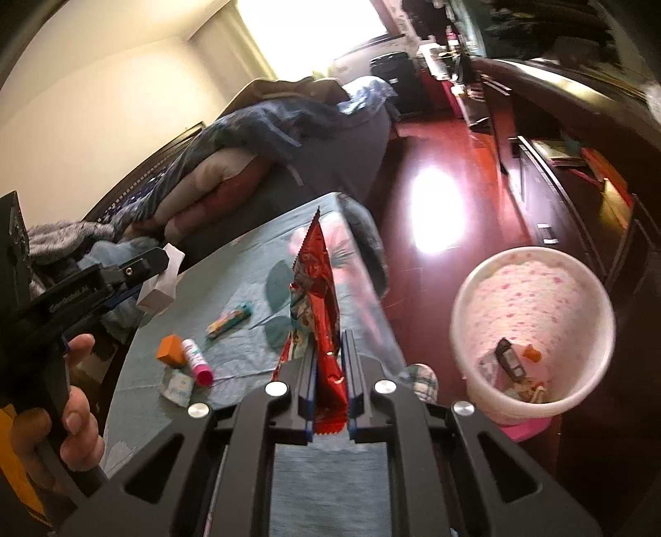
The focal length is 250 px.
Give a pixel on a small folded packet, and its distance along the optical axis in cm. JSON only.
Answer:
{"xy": [178, 386], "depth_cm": 26.0}

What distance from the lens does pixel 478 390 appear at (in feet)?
0.68

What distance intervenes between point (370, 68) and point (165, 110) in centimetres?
241.6

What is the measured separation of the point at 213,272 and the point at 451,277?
0.75 metres

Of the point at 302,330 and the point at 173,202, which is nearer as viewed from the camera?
the point at 302,330

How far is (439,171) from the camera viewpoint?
1.31 metres

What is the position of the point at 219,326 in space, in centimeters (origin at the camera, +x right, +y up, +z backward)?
(-14.9, -6.9, -31.0)

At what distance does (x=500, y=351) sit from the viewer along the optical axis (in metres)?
0.38

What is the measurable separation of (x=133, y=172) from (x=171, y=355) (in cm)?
251.8

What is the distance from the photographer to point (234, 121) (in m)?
0.51

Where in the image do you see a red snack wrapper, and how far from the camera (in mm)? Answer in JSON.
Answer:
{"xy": [320, 298], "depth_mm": 111}

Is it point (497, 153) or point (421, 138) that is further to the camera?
point (421, 138)

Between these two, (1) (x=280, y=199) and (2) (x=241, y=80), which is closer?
(1) (x=280, y=199)

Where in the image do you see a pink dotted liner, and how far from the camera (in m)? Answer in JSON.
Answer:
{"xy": [533, 289], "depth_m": 0.306}

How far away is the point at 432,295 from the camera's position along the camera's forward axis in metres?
0.82

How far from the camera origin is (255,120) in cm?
50.7

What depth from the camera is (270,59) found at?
2247 millimetres

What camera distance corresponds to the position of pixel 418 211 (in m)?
1.15

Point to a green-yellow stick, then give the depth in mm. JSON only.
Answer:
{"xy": [229, 320], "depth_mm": 309}

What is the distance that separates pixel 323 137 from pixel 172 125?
8.444 ft

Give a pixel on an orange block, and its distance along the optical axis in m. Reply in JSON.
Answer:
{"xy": [170, 349], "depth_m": 0.289}

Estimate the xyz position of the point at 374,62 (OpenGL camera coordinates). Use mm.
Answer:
(436, 2164, -1899)

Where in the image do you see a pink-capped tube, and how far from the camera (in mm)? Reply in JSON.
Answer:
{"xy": [197, 362], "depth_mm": 264}
